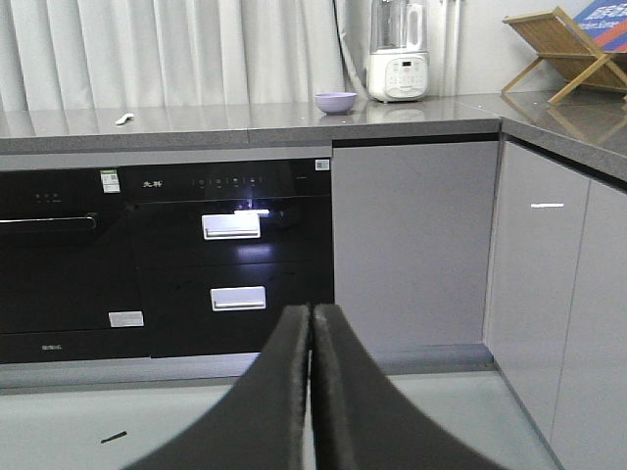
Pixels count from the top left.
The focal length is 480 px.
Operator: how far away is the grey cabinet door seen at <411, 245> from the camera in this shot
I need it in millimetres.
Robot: 1464 millimetres
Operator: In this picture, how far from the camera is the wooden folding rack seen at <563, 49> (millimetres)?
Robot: 1597 millimetres
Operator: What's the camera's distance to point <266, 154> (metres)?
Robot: 1.358 metres
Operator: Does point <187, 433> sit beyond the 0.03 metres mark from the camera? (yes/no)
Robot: yes
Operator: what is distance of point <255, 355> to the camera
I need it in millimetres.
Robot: 1597 millimetres
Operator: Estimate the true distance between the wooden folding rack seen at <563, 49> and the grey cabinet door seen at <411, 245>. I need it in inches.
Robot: 32.3 inches
